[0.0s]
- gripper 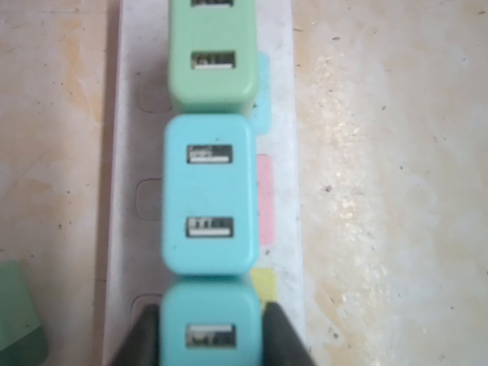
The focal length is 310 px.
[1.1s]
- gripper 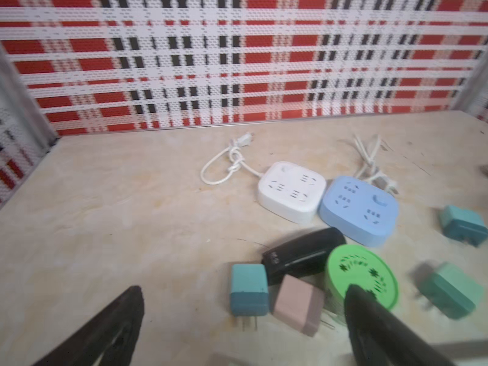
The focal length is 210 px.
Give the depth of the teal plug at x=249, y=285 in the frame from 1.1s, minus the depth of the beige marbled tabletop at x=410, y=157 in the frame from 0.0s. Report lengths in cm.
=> 6.6
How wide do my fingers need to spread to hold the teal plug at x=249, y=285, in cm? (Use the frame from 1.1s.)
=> 4.1
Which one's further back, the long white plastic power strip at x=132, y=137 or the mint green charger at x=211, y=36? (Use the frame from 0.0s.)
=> long white plastic power strip
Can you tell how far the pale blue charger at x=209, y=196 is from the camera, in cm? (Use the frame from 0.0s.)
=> 8.3
